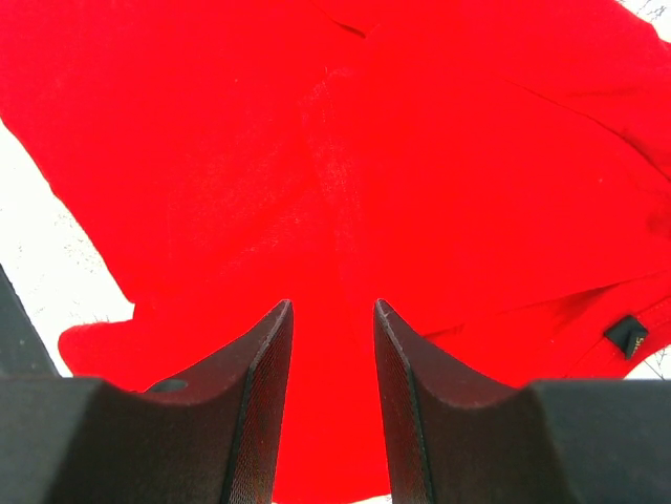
**Question:** What depth would a depth sensor at the camera report for the spot at x=408, y=152?
A: 24.2 cm
B: 12.8 cm
C: 6.8 cm
D: 45.7 cm
**Answer:** A

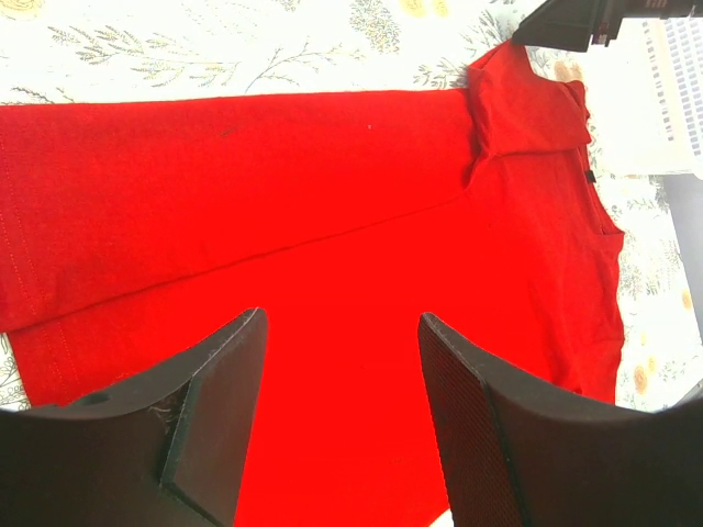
**Question:** What depth would a depth sensor at the camera report for the spot at x=488, y=97?
A: 24.1 cm
B: 41.9 cm
C: 73.0 cm
**Answer:** B

